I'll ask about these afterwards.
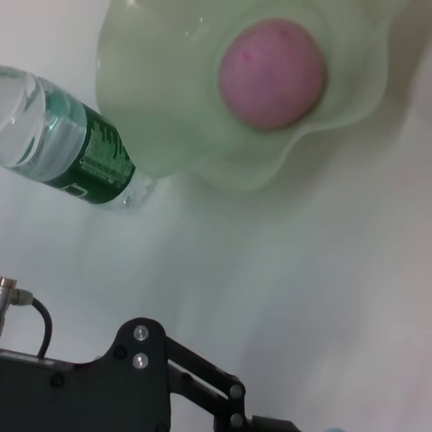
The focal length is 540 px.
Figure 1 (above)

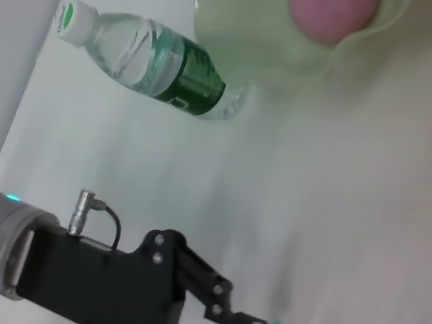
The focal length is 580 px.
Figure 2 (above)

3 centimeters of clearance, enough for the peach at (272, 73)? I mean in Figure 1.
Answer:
no
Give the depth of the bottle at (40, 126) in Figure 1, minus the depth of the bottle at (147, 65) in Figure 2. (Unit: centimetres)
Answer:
-13.6 centimeters
